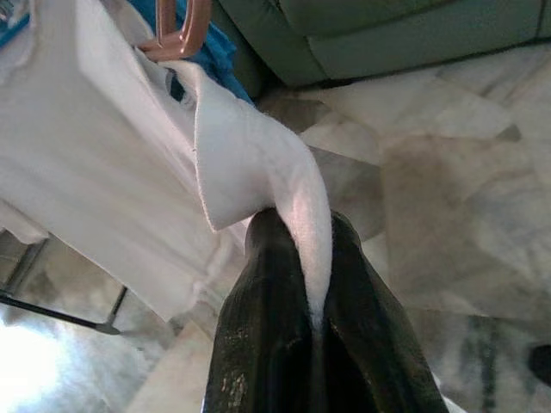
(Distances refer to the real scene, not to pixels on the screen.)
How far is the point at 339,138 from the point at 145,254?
63.6 centimetres

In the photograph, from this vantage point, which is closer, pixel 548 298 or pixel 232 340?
pixel 232 340

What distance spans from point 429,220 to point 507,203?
0.167m

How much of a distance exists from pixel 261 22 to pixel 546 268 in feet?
3.077

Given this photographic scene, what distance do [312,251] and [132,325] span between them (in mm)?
1105

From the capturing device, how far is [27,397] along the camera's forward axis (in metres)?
1.075

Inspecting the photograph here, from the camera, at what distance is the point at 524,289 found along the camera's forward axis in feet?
2.066

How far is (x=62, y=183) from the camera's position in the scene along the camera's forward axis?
1.983ft

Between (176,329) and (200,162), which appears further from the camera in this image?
(176,329)

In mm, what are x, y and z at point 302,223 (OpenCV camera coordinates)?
(5, 3, 67)

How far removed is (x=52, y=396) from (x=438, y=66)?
59.29 inches

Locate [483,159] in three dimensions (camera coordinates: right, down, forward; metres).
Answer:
(0.496, -0.110, 0.825)

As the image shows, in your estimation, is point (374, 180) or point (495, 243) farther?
point (374, 180)

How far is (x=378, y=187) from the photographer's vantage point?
89.0 centimetres

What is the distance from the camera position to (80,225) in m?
0.642

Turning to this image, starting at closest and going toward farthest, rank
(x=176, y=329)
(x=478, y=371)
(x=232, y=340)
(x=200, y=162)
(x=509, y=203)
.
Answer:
1. (x=232, y=340)
2. (x=200, y=162)
3. (x=478, y=371)
4. (x=509, y=203)
5. (x=176, y=329)

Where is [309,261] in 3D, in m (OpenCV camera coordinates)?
(0.006, 0.010, 0.063)

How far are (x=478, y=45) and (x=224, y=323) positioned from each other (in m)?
1.097

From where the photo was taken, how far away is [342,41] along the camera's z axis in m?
0.972

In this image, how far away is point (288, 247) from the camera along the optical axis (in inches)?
2.60

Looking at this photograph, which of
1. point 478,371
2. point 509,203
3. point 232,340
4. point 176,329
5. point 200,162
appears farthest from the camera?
point 176,329

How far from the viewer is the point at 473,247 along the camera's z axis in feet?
2.385

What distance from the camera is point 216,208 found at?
0.269ft
